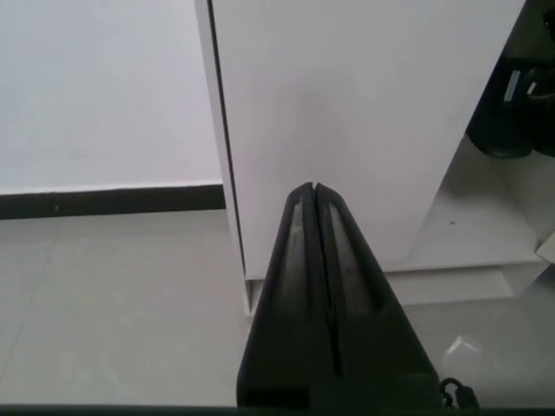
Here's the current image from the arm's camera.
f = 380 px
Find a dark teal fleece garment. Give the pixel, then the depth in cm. No dark teal fleece garment in this image.
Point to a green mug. No green mug in view.
Checking: how far is the surface at <532, 225> from the pale tiled floor at <66, 312>, in cm? Approx. 65.8 cm.
